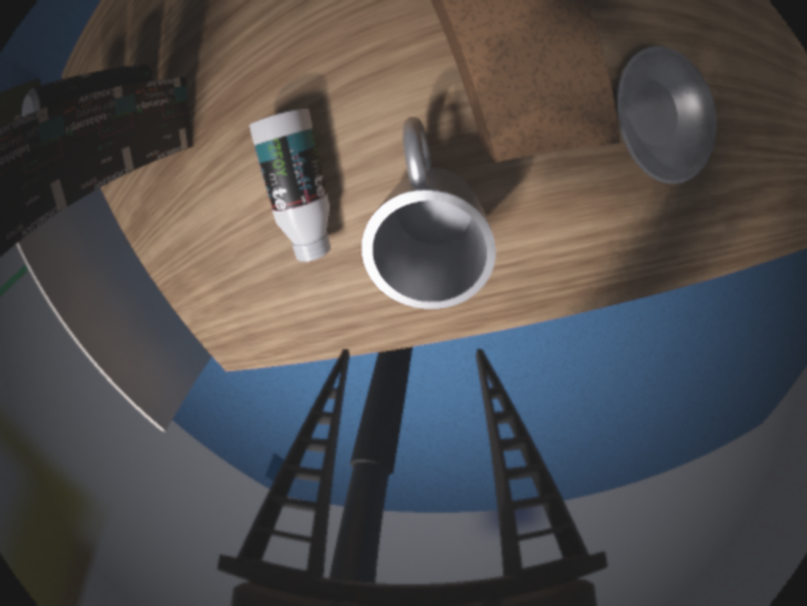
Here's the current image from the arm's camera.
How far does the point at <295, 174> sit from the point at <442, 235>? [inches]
4.7 inches
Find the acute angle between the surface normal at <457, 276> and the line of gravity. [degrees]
89 degrees
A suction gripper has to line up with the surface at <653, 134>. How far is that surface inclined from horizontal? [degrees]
1 degree
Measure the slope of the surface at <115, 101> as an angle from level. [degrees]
90 degrees
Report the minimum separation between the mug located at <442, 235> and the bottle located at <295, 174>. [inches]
1.7 inches
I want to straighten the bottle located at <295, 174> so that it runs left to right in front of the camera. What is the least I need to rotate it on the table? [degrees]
83 degrees
